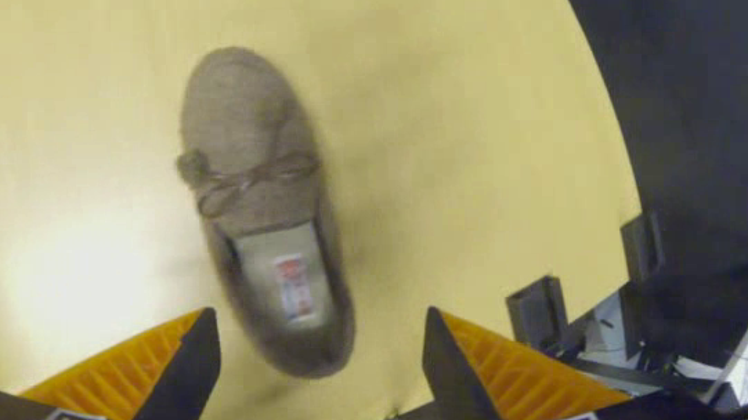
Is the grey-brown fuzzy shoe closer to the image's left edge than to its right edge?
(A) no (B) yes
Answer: (B)
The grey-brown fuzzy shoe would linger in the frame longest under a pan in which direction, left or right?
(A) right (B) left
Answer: (B)
